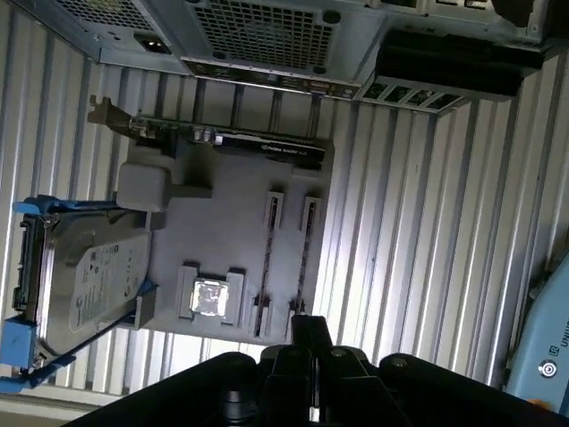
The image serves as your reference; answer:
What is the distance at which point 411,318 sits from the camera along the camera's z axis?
1.200 feet

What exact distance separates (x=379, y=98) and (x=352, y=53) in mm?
93

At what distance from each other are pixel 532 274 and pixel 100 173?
45.9 cm

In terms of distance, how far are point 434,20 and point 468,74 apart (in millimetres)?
46

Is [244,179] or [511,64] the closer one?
[511,64]

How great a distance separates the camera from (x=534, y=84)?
352 millimetres

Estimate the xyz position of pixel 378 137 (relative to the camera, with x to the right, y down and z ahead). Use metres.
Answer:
(0.095, -0.076, 0.356)

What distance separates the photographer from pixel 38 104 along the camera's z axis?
1.180 feet

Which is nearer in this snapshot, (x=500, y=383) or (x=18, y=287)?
(x=18, y=287)

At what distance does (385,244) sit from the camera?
0.361 m

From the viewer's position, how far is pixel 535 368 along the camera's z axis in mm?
327

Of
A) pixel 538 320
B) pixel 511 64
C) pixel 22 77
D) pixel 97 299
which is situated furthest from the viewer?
pixel 22 77

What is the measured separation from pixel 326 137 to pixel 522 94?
0.661 feet

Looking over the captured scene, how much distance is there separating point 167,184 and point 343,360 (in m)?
0.162

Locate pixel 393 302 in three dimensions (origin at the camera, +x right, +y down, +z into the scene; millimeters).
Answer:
(113, 92, 365)

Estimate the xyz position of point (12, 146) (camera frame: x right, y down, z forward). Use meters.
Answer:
(-0.282, -0.069, 0.362)

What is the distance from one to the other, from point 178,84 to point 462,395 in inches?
14.05

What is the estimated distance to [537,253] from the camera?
1.185ft

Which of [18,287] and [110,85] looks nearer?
[18,287]

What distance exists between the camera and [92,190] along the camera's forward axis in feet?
1.194

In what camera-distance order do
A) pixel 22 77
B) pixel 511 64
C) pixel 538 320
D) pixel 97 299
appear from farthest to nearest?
pixel 22 77 → pixel 538 320 → pixel 97 299 → pixel 511 64

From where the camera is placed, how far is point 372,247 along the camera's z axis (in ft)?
1.188

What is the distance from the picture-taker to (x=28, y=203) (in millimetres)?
198
